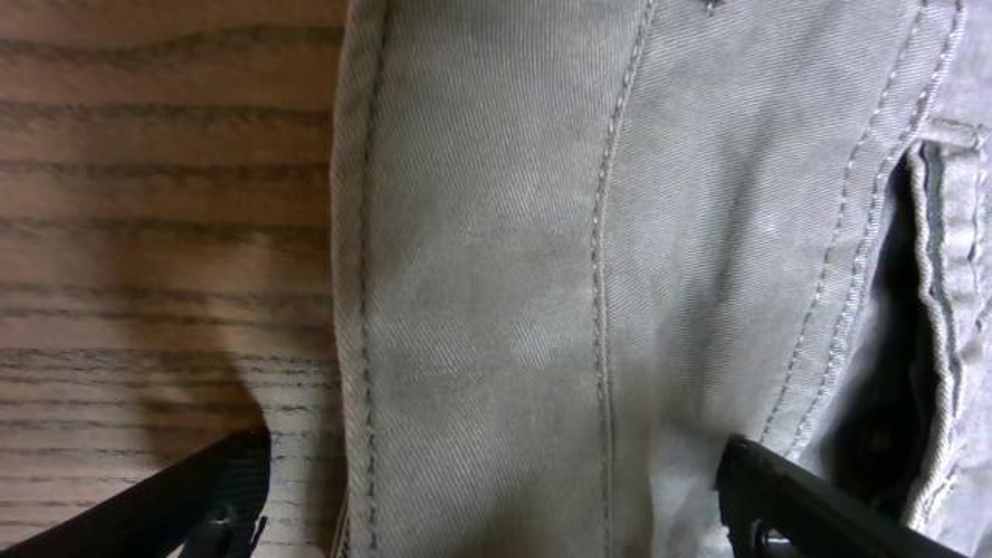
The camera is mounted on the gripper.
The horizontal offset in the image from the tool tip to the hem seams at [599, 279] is 1.9 cm to the right.
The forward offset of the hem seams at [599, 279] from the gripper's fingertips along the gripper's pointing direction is 1.1 cm.
